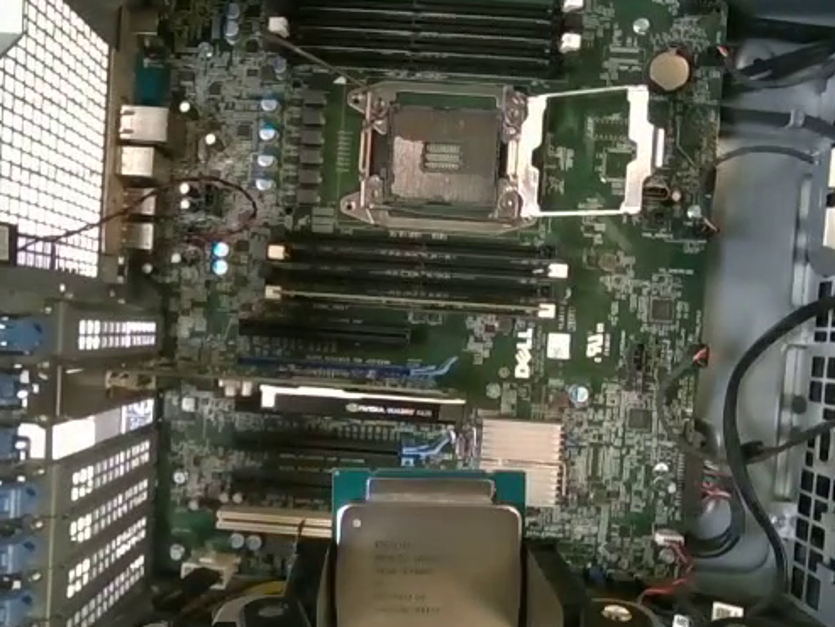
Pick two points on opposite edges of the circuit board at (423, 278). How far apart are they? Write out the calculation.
Physical span ≈ 29.1 cm
Endpoints: (156, 273), (703, 285)
Apparent span = √((703 − 156)² + (285 − 273)²) = 547 px
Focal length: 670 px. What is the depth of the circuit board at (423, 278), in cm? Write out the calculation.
Depth = focal length × physical span ÷ apparent span = 670 × 29.1 ÷ 547 = 35.6 cm
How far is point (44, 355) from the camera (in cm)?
25.1
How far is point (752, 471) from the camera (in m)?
0.365
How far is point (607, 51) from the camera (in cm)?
34.8
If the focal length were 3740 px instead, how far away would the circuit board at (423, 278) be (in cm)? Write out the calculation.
Depth = focal length × physical span ÷ apparent span = 3740 × 29.1 ÷ 547 = 199.0 cm
